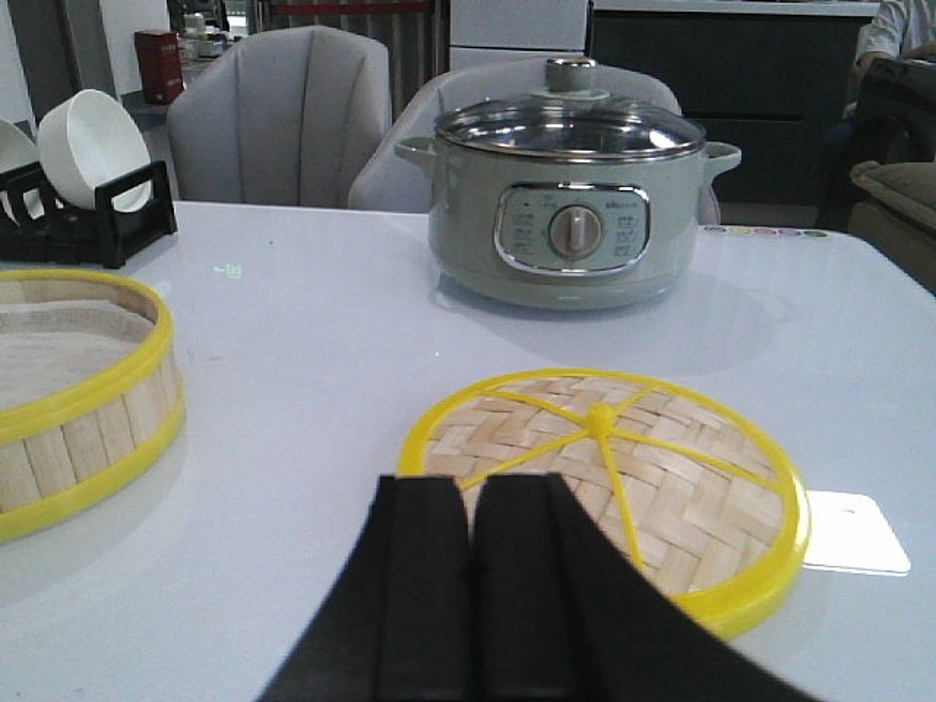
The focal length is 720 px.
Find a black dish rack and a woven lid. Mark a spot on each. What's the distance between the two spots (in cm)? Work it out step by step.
Black dish rack: at (66, 234), depth: about 69.7 cm
Woven lid: at (693, 493), depth: about 36.0 cm
Gap in the image plane: about 52.5 cm
Depth gap = 69.7 - 36.0 = 33.7 cm
Total distance = sqrt(gap in the image plane^2 + depth gap^2) = sqrt(52.5^2 + 33.7^2) = 62.4 cm
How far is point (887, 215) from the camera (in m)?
1.491
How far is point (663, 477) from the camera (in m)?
0.364
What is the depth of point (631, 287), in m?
0.591
